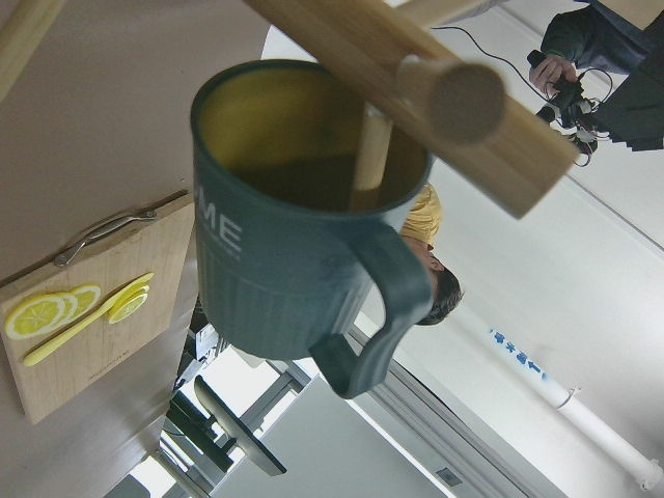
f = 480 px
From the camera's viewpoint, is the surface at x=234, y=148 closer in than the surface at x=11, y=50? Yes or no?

no

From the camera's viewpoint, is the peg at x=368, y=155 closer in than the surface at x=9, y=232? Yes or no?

yes

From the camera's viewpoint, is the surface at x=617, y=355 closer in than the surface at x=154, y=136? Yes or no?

no

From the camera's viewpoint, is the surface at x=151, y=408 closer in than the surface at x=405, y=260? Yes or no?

no

